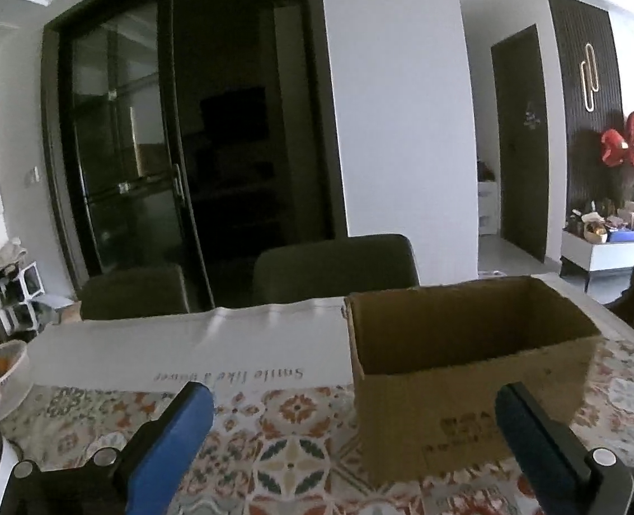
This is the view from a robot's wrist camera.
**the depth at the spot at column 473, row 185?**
approx. 1.39 m

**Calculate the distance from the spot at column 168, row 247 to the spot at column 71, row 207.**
approx. 0.67 m

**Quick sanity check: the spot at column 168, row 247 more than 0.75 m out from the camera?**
yes

